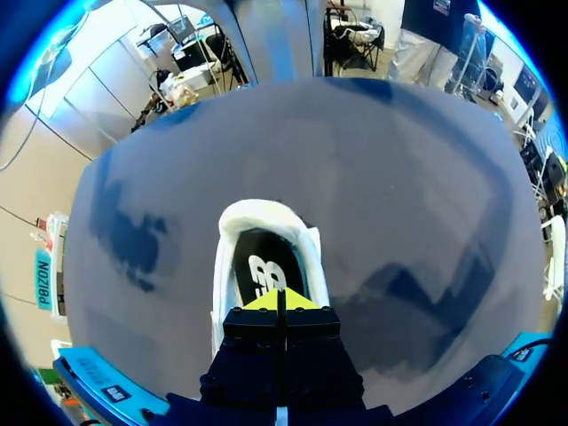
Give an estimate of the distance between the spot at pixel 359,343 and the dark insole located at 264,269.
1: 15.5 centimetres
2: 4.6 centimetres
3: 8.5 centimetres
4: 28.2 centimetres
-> 1
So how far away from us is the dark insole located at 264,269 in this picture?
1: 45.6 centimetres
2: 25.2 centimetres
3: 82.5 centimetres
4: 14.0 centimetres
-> 4
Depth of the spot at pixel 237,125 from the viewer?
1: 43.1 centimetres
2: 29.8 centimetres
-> 2
